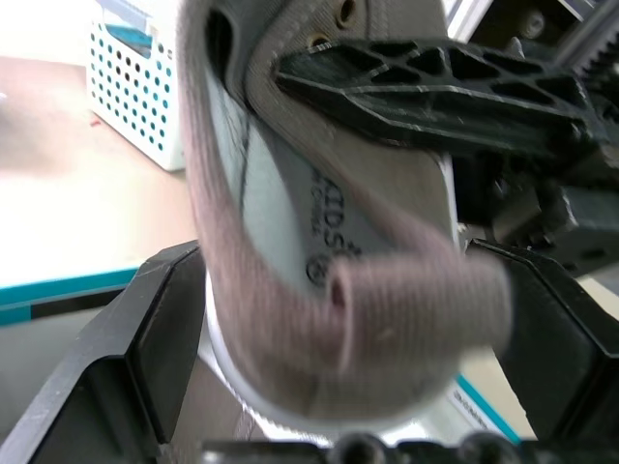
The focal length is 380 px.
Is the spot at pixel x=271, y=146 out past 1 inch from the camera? Yep.
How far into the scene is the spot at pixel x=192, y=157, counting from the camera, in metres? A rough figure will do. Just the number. 0.07
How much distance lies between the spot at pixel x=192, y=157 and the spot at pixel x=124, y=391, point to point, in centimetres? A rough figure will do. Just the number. 4
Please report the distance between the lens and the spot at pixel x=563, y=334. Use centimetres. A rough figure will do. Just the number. 7
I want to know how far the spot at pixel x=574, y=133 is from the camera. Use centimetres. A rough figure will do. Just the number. 9
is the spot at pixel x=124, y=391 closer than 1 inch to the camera Nope.
